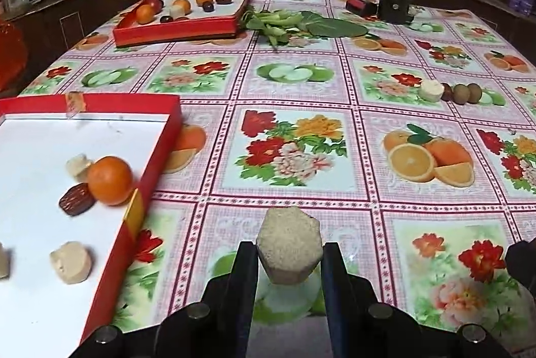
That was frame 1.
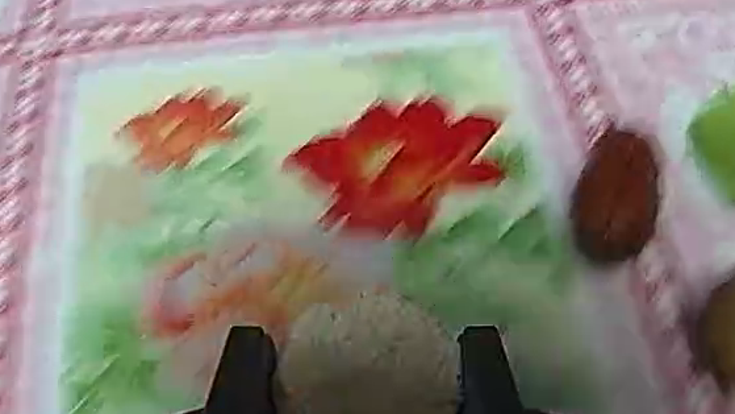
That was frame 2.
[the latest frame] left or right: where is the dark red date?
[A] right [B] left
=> A
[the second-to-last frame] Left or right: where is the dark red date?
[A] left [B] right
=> A
